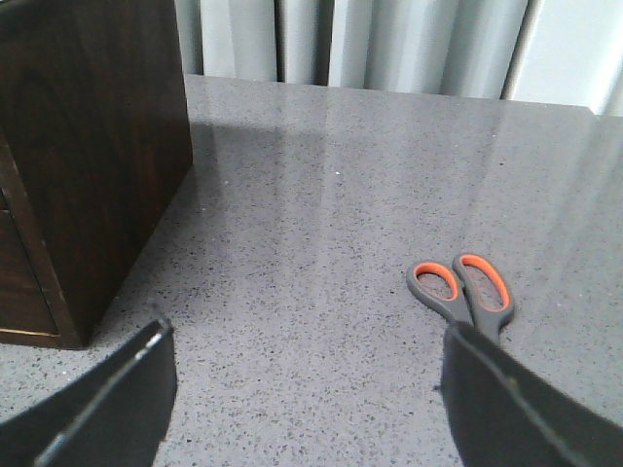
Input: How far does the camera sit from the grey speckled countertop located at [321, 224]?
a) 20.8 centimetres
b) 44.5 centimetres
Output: b) 44.5 centimetres
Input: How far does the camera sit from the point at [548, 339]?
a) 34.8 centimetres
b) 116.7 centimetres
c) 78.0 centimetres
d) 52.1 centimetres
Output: a) 34.8 centimetres
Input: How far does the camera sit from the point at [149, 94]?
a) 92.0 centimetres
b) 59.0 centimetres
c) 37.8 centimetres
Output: c) 37.8 centimetres
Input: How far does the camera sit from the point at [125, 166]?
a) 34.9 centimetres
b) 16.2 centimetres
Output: a) 34.9 centimetres
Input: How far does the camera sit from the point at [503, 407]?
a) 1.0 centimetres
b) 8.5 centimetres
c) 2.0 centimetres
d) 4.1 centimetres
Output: b) 8.5 centimetres
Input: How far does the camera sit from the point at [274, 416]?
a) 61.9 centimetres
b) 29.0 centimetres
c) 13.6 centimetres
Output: b) 29.0 centimetres
